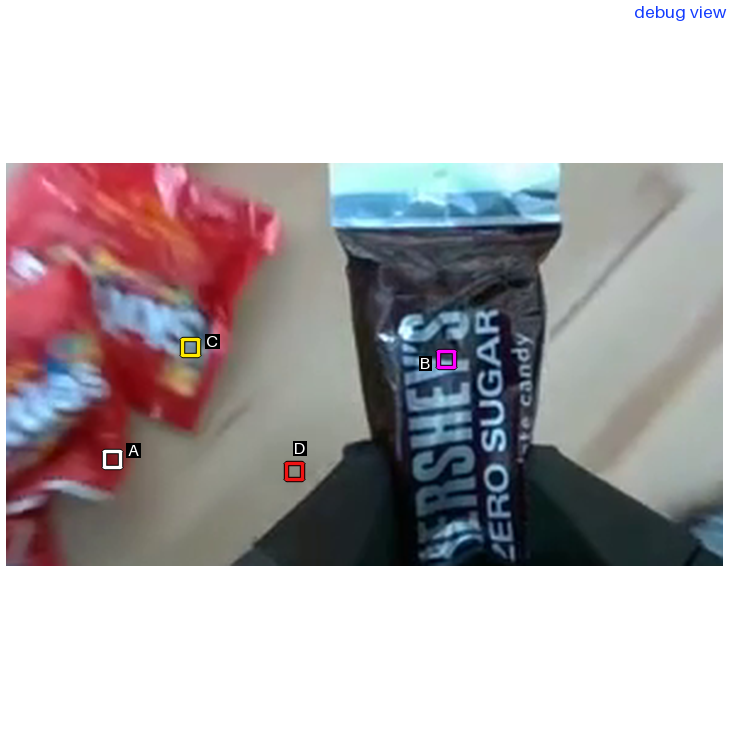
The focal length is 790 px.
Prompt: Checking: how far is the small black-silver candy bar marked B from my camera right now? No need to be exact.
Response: 104 mm

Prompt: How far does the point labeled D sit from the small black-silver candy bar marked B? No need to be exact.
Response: 152 mm

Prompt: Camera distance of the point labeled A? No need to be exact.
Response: 226 mm

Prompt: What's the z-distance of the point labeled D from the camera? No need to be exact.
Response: 248 mm

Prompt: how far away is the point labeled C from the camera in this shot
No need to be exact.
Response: 240 mm

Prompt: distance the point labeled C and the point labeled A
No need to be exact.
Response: 40 mm

